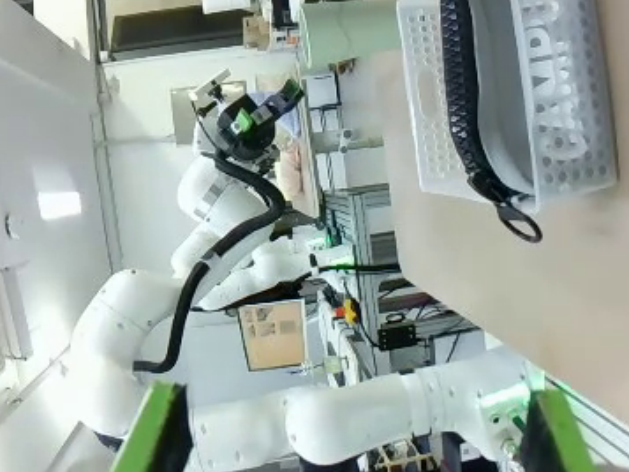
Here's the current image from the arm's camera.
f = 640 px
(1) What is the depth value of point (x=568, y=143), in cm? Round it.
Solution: 43 centimeters.
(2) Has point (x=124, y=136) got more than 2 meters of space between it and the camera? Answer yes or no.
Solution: Yes.
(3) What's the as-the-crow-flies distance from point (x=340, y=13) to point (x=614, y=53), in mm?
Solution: 439 millimeters.
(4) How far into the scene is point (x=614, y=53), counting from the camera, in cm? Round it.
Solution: 43 centimeters.
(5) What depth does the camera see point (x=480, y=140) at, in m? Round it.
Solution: 0.43 meters.
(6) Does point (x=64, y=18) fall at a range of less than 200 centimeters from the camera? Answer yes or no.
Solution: No.
